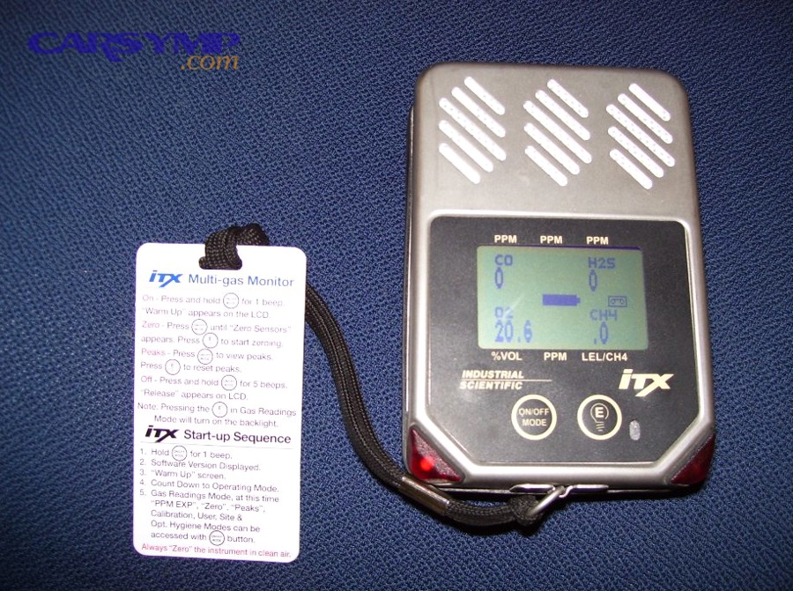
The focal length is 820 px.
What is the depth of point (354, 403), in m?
0.24
